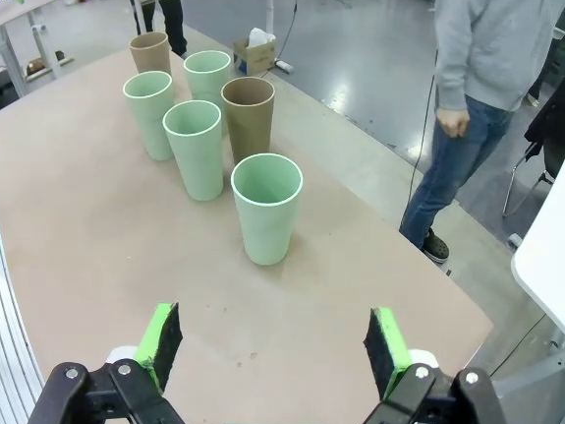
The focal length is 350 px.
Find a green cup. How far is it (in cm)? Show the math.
Position in the image: (266, 180)
Edge pixels: (237, 209), (298, 209)
Size in the image = 298 − 237 = 61 px
Physical size ≈ 7.6 cm
Depth = focal length × physical size / size in the image = 350 × 7.6 / 61 = 43.6 cm
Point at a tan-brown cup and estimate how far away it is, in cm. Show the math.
Position in the image: (249, 138)
Edge pixels: (227, 122), (271, 115)
Size in the image = √((271 − 227)² + (122 − 115)²) = 45 px
Physical size ≈ 7.3 cm
Depth = focal length × physical size / size in the image = 350 × 7.3 / 45 = 56.8 cm
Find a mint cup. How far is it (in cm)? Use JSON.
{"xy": [153, 103], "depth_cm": 57.2}
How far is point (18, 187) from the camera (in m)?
0.665
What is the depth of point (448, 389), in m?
0.079
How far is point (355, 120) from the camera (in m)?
2.225
